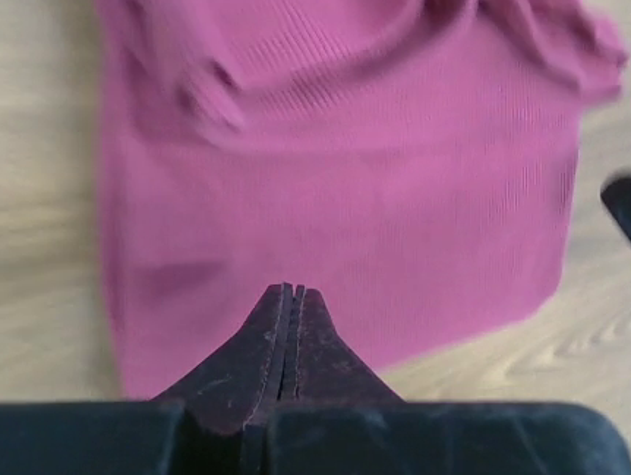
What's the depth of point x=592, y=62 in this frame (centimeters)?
22.4 centimeters.
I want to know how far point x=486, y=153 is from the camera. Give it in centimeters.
21.4 centimeters.
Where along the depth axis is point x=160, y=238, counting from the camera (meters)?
0.165 meters.
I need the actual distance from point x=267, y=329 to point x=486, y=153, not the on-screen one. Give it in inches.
5.4 inches.
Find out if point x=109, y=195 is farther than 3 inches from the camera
Yep.
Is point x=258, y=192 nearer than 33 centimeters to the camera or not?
Yep.
